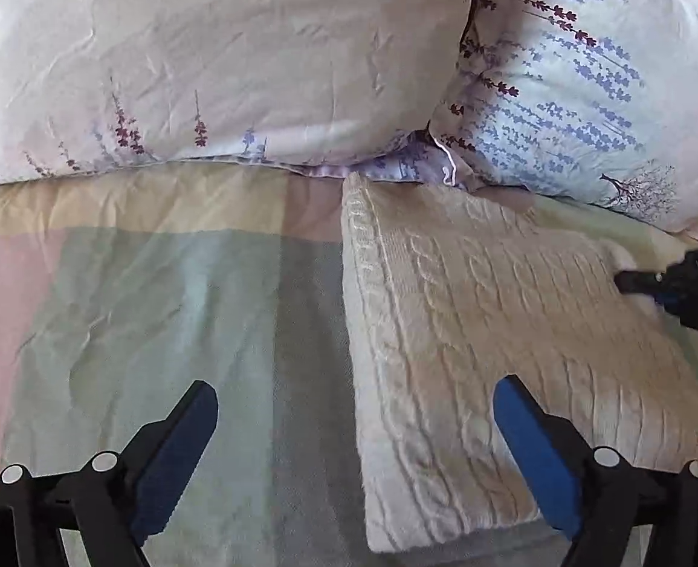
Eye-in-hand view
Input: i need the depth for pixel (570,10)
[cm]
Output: 19 cm
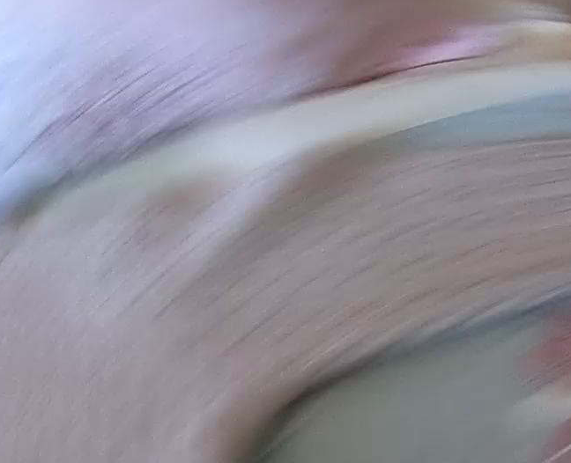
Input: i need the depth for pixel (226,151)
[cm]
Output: 29 cm
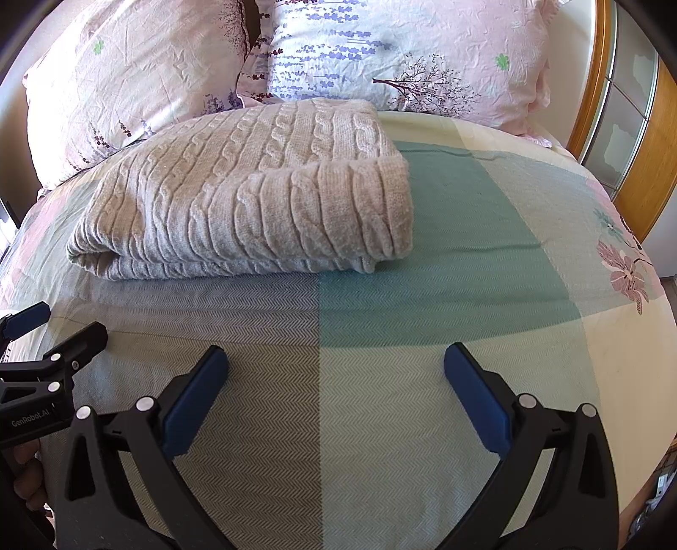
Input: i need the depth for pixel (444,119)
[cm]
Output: 27 cm
